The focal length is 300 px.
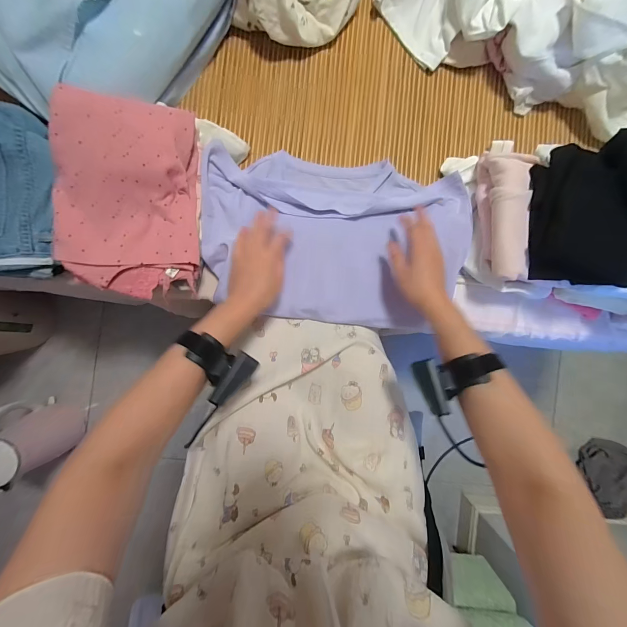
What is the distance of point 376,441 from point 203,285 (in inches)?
15.02

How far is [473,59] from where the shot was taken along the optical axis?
521 mm

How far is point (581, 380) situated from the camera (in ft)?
3.613

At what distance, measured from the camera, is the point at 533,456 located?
0.971 ft

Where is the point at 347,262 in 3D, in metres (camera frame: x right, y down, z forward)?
(0.059, -0.090, 0.508)

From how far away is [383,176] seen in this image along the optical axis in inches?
20.30

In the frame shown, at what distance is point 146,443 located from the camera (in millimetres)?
301

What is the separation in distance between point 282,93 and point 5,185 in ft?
1.513

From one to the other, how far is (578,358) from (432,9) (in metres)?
1.177

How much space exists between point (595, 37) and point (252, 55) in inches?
22.02

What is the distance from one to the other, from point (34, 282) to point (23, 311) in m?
0.254

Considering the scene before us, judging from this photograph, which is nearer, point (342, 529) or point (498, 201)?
point (342, 529)

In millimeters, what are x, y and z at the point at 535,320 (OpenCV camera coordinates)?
(401, 10, 539)

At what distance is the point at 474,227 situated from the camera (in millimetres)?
508

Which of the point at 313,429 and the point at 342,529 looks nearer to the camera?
the point at 342,529

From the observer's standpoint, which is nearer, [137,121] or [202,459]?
[137,121]

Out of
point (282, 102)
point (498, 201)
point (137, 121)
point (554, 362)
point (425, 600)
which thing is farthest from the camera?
point (554, 362)

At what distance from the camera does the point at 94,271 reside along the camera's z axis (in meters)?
0.419

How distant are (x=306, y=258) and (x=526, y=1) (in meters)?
0.549

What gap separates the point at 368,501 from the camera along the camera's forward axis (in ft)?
1.439

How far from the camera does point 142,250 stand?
1.426 feet

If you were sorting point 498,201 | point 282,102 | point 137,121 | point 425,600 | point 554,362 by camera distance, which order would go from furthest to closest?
1. point 554,362
2. point 282,102
3. point 498,201
4. point 137,121
5. point 425,600

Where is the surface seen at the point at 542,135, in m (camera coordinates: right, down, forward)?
(0.428, -0.335, 0.541)
